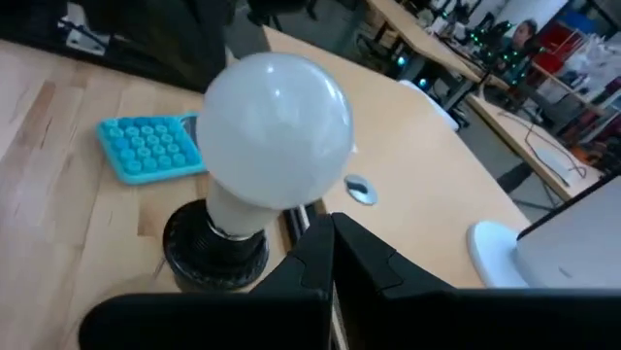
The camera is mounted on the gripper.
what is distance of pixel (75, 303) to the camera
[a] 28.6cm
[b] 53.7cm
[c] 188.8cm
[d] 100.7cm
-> [a] 28.6cm
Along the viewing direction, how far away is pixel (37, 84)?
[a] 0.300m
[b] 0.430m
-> [b] 0.430m
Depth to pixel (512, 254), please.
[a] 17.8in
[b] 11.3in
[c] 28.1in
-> [c] 28.1in
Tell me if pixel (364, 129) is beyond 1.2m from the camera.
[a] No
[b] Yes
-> [a] No
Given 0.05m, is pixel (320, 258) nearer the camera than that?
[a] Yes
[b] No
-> [b] No
